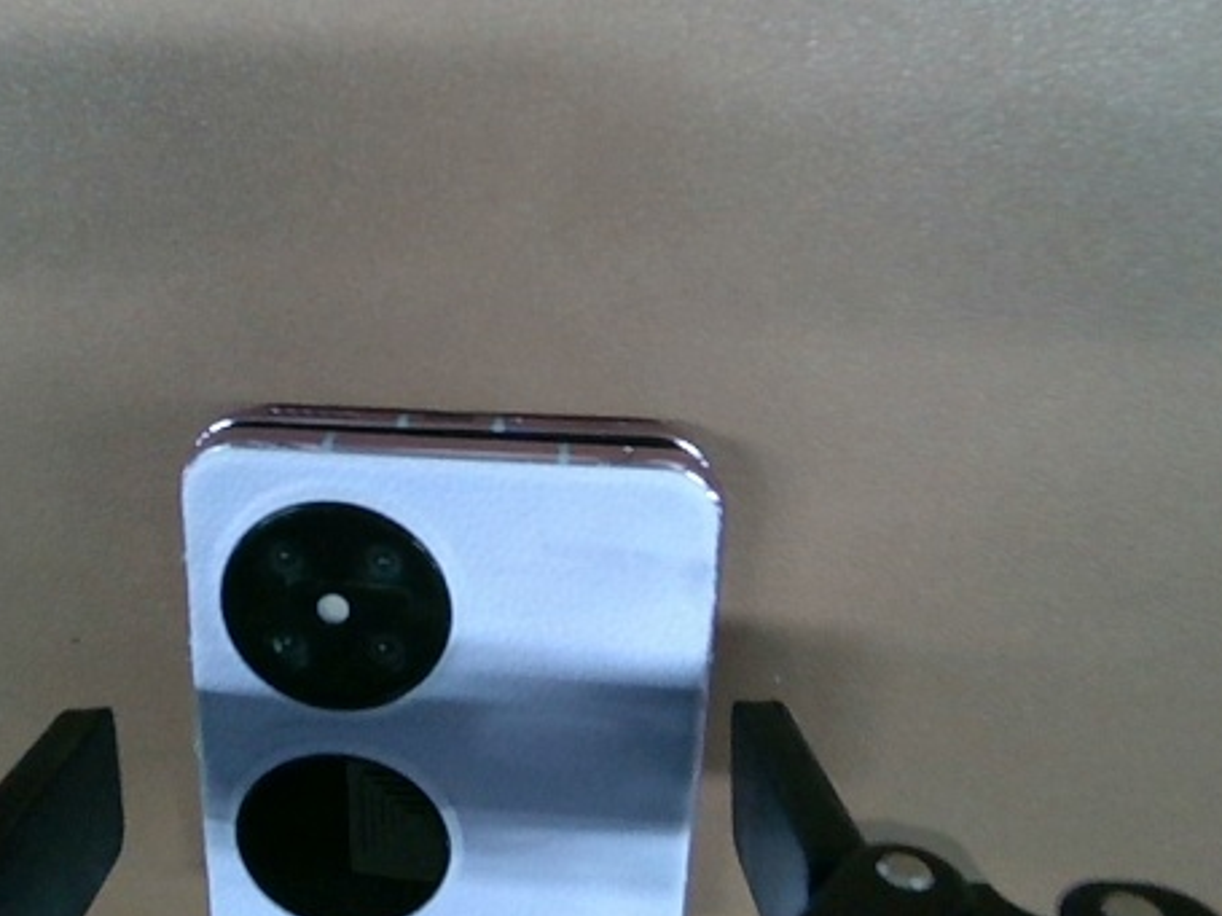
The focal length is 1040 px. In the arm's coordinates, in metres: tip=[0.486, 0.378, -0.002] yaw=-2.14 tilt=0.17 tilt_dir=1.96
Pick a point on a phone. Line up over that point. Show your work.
Phone: pixel (457, 705)
Where the gripper would land: (427, 723)
Error right in the image ≈ 0.007 m
Error up in the image ≈ 0.011 m
Image right, in the arm's axes = (cos(yaw), sin(yaw)) = (cos(-2.14), sin(-2.14)) = (-0.539, -0.842)
Image up, in the arm's axes = (-sin(yaw), cos(yaw)) = (0.842, -0.539)
Move = error right · image right + error up · image up = 0.007 · (-0.539, -0.842) + 0.011 · (0.842, -0.539) = (0.005, -0.012) m
Goal = tip + move = (0.486, 0.378) + (0.005, -0.012) = (0.491, 0.366) m
Length of the move = √(0.005² + (-0.012)²) = 0.013 m
Already lined up (within 0.02 m)? 0.013 < 0.02, so yes
